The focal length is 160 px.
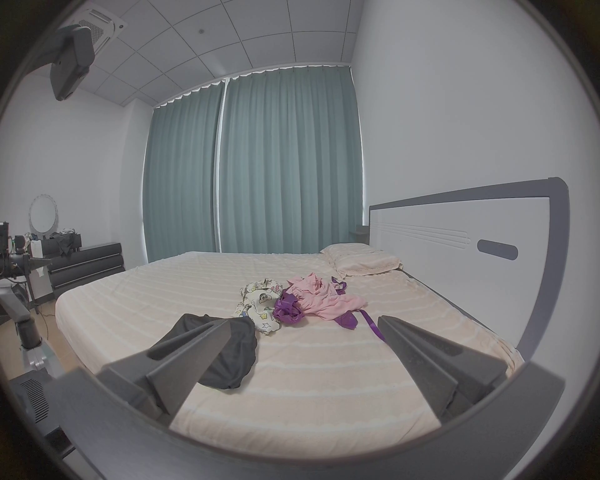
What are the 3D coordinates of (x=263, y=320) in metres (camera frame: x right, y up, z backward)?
(-0.116, -0.256, -0.481)

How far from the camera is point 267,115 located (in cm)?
168.4

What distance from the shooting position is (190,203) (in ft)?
6.29

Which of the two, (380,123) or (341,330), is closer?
(341,330)

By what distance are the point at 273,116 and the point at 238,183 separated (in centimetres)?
95.3

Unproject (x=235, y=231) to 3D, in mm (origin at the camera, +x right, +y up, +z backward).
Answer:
(-796, 109, -1925)

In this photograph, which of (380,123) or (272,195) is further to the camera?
(272,195)

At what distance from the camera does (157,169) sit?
6.128ft

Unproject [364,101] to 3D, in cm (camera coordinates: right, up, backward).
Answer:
(69.7, 148.9, -132.9)

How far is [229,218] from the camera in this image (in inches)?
74.94

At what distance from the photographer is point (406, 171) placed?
0.82m

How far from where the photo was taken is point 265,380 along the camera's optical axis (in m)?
0.29

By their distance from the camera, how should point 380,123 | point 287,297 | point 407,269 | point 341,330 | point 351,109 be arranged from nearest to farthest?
point 341,330
point 287,297
point 407,269
point 380,123
point 351,109

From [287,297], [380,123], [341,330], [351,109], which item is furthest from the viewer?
[351,109]

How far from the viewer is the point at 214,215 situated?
1915 millimetres

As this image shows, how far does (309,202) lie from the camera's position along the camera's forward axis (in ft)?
5.96

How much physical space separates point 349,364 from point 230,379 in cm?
28.0

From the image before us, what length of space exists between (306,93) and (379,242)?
1.99m

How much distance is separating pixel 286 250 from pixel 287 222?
341 mm

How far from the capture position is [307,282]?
2.229 ft

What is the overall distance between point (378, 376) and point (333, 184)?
1.78 meters

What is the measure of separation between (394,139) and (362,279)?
0.97 metres

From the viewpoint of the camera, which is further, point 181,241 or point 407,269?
point 181,241
